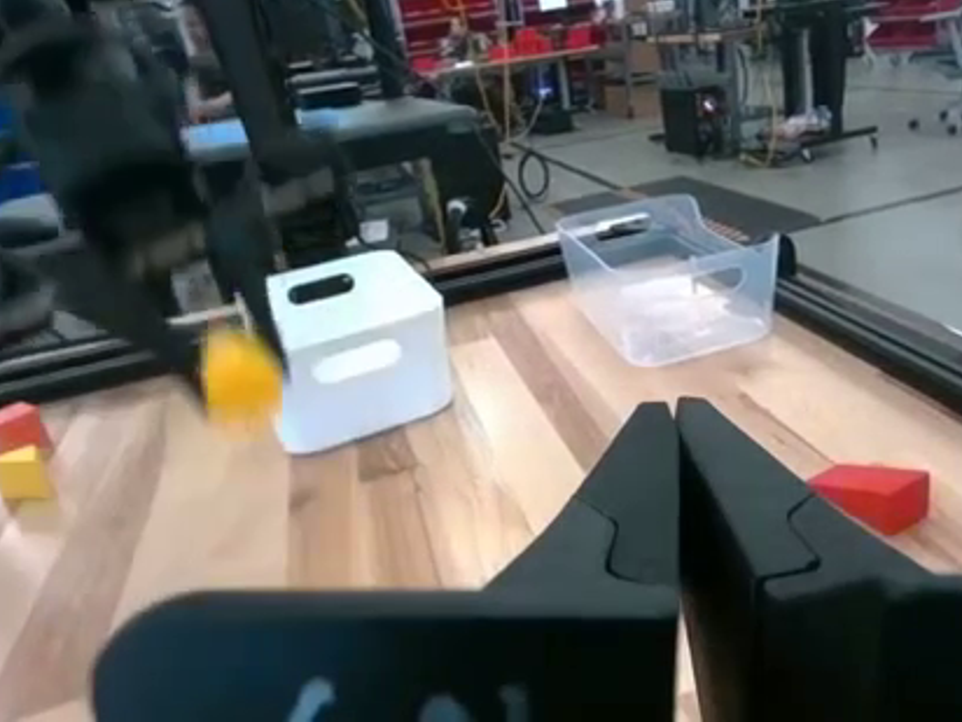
Counting sideways only, which of the red wedge or the yellow cylinder at pixel (241,375) sits farther from the left side of the frame? Answer: the red wedge
To get the yellow cylinder at pixel (241,375) sliding away from the red wedge, which side of it do I hit, left or right, camera view? Answer: right
